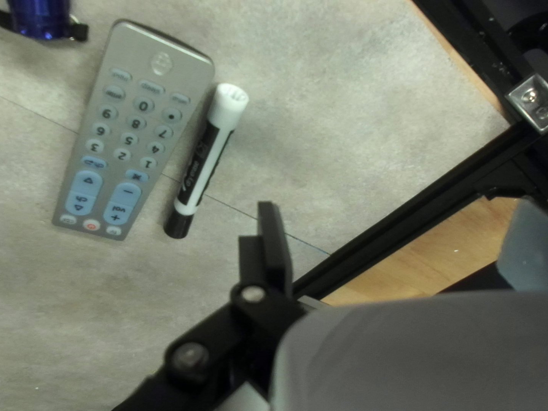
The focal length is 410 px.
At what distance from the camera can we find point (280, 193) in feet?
0.963

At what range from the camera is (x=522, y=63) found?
9.21 inches

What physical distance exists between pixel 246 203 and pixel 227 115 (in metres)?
0.090

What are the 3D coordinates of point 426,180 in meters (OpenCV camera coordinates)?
(0.109, -0.018, 0.305)

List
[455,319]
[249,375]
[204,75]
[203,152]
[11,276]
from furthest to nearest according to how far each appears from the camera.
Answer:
[11,276] > [203,152] > [204,75] > [249,375] > [455,319]

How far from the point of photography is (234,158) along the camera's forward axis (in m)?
0.265

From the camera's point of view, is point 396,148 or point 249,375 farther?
point 396,148

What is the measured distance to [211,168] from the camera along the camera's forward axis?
0.808 ft

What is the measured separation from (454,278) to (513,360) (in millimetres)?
366

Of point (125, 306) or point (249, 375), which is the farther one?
point (125, 306)

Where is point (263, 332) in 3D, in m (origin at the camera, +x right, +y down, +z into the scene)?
(-0.003, 0.030, 0.096)

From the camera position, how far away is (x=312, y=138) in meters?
0.263

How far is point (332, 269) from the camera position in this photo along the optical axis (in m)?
0.348

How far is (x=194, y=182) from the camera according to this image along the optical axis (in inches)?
9.97

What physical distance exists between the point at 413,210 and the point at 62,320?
0.327 metres

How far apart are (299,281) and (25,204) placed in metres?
0.227

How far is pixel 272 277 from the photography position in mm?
110

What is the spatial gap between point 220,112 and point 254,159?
5.6 cm

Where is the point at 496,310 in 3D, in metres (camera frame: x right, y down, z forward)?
(0.043, 0.020, 0.082)

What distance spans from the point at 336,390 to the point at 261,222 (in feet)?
0.226

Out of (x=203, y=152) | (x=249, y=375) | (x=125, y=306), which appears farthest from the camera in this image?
(x=125, y=306)

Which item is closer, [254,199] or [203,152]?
[203,152]

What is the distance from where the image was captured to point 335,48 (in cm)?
22.2
